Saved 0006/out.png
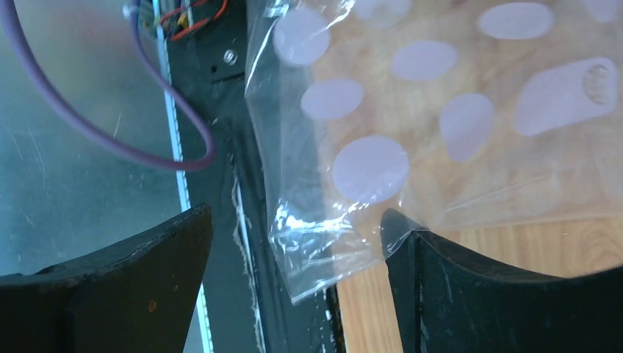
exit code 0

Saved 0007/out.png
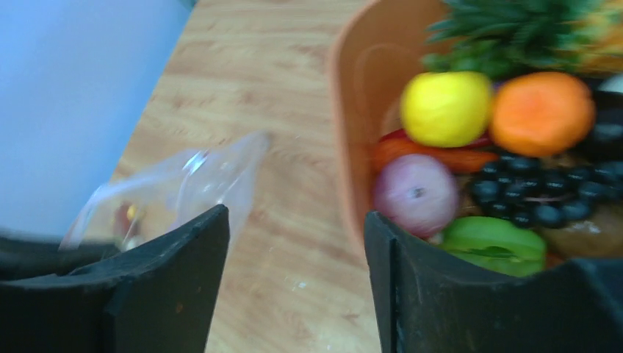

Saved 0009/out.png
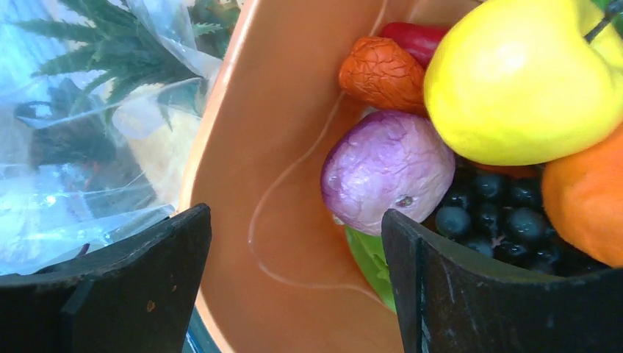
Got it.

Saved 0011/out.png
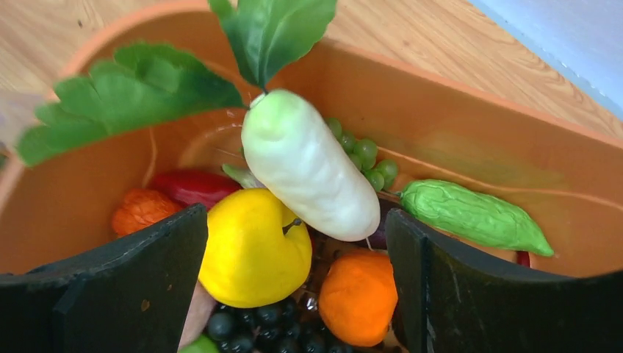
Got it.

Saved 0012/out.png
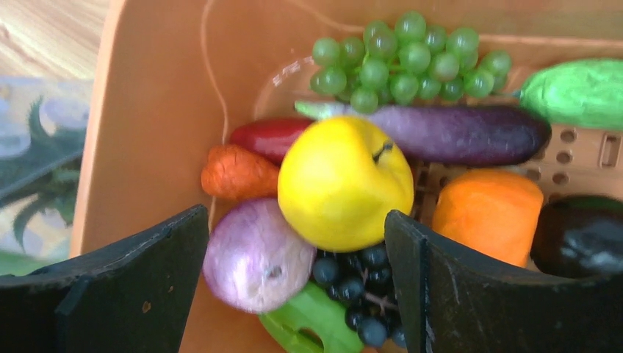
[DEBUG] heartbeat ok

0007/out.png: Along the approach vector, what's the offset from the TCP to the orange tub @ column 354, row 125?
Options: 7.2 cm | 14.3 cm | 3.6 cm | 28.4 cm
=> 14.3 cm
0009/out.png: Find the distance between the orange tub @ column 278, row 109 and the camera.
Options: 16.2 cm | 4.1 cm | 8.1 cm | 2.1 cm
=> 16.2 cm
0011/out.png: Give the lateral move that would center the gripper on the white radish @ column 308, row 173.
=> Right by 0.6 cm
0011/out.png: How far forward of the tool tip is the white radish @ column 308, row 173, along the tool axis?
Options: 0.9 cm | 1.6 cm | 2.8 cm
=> 2.8 cm
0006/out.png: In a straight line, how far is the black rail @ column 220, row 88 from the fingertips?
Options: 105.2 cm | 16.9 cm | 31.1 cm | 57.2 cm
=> 16.9 cm
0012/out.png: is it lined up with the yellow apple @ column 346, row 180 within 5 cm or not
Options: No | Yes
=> Yes
